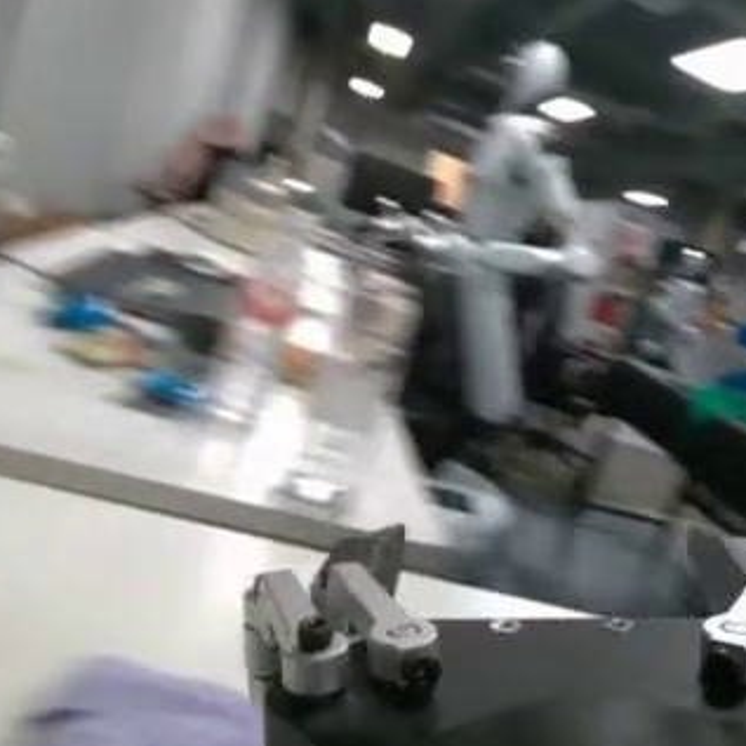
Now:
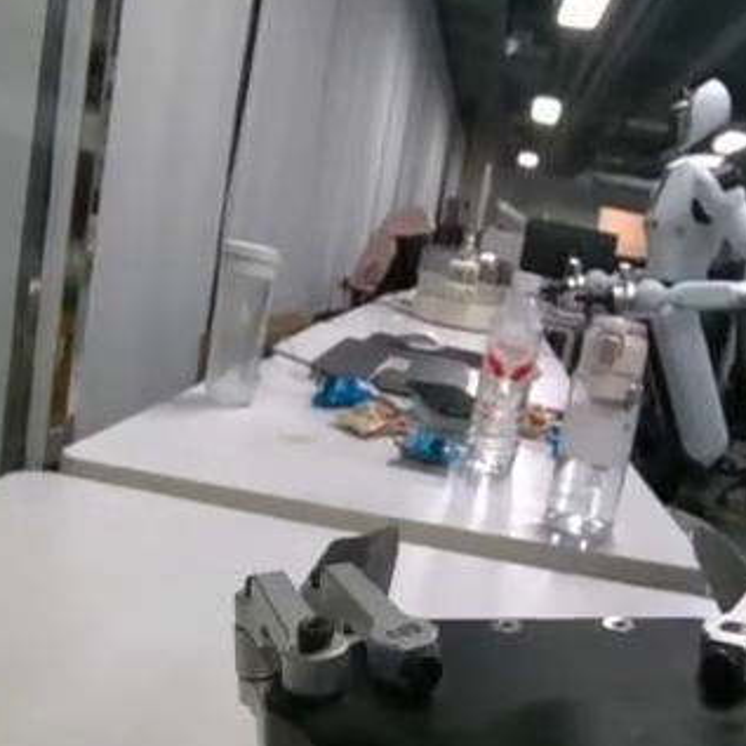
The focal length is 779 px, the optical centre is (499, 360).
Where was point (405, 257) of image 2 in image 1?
[213, 169]
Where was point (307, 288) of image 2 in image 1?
[90, 185]
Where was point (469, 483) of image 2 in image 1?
[208, 433]
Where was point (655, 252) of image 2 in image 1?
[470, 207]
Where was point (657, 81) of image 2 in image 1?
[506, 34]
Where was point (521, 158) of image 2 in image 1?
[353, 85]
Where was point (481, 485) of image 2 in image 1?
[221, 437]
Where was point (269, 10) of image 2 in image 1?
out of view
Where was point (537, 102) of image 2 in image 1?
[377, 29]
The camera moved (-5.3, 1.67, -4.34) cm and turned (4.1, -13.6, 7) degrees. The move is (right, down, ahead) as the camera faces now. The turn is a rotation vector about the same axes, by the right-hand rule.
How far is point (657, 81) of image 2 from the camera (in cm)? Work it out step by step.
Match in image 1: (506, 34)
Lens distortion: small
Without the rotation = (506, 34) rotated by (-4.1, 13.6, -7) degrees = (655, 81)
Shift in x = 655 - 657 = -2 px, too small to triangulate
Estimated depth ≈ 681.5 cm
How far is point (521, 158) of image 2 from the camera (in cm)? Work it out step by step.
Match in image 1: (353, 85)
Lens distortion: small
Without the rotation = (353, 85) rotated by (-4.1, 13.6, -7) degrees = (513, 159)
Shift in x = 513 - 521 = -8 px, too small to triangulate
Estimated depth ≈ 712.1 cm
